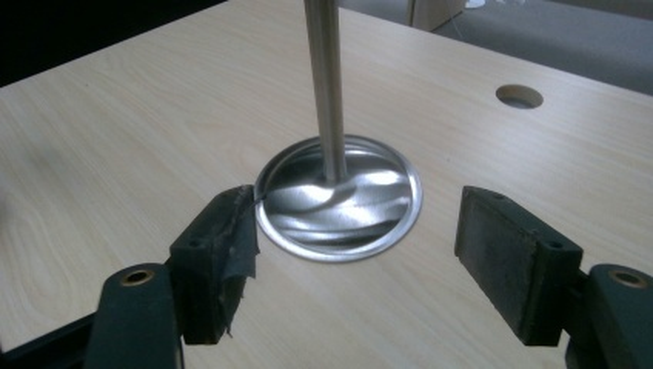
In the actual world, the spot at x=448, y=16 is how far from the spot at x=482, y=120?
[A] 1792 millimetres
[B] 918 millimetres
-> [A] 1792 millimetres
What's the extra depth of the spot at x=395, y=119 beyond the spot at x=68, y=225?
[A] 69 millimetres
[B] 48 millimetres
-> [A] 69 millimetres
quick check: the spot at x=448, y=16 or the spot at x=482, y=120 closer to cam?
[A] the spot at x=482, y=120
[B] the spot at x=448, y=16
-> [A] the spot at x=482, y=120
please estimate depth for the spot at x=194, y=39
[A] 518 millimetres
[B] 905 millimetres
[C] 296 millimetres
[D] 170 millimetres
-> [A] 518 millimetres
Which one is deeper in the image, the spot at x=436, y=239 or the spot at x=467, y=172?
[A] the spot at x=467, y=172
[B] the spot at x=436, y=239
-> [A] the spot at x=467, y=172
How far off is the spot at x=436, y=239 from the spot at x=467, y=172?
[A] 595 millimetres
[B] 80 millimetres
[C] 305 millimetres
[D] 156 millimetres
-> [B] 80 millimetres
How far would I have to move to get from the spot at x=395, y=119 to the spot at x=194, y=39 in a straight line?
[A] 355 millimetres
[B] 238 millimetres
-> [A] 355 millimetres
